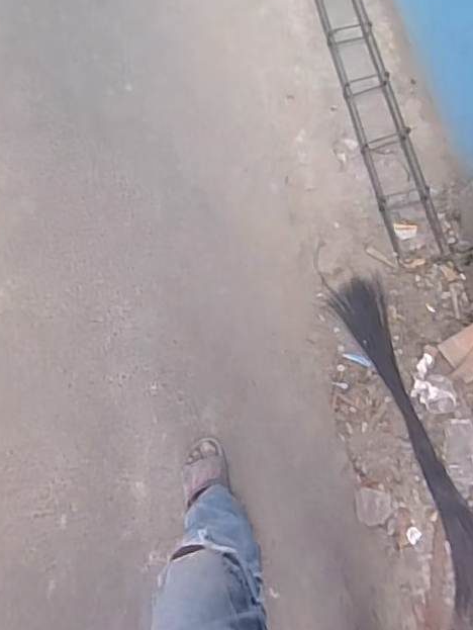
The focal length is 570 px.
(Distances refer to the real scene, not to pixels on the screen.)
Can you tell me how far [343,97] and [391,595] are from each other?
1.450 metres

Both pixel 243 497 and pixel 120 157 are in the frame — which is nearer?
pixel 243 497

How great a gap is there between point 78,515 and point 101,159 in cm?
103.1

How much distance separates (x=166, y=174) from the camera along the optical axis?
5.627 feet

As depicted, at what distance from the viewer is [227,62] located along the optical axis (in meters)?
1.864

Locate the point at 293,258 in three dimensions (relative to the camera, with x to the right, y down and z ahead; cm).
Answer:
(17.0, -16.9, 167.5)

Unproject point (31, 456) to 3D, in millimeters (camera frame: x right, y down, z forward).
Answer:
(-533, 367, 1488)

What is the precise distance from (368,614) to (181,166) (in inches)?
51.43

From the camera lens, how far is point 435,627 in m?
1.394

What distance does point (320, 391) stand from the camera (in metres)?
1.535

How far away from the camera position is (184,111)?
5.906ft

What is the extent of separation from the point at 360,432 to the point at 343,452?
0.073 metres

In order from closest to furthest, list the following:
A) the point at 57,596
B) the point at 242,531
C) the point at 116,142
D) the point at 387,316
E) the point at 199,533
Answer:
the point at 199,533, the point at 242,531, the point at 57,596, the point at 387,316, the point at 116,142

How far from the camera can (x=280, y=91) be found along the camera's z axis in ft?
6.001

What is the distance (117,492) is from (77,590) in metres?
0.230

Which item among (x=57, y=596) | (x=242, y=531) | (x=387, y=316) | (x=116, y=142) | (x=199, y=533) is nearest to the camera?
(x=199, y=533)

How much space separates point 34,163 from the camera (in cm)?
173.9

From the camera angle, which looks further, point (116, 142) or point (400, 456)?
point (116, 142)

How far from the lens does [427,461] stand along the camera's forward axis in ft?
4.877

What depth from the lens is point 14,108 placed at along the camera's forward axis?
179.0 cm

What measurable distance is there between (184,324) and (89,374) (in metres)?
0.294

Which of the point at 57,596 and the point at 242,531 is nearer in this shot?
the point at 242,531

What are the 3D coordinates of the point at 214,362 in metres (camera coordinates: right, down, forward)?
(-0.059, 0.128, 1.552)
